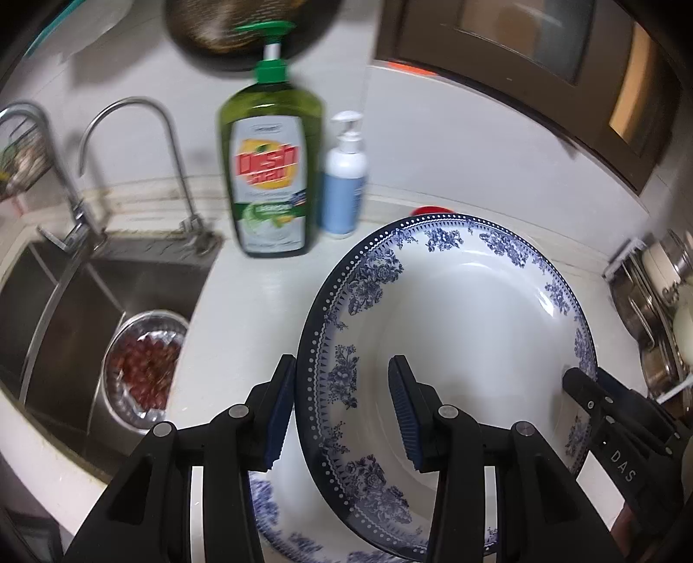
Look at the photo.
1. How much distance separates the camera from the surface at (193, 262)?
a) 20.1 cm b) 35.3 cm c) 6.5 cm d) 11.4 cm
b)
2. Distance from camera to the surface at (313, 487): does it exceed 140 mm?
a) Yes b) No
a)
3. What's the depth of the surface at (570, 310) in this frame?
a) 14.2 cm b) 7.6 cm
a)
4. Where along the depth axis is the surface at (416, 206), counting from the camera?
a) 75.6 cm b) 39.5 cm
b)
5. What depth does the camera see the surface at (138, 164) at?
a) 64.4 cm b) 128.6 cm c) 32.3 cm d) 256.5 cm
c)
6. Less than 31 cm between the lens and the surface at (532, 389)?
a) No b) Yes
b)
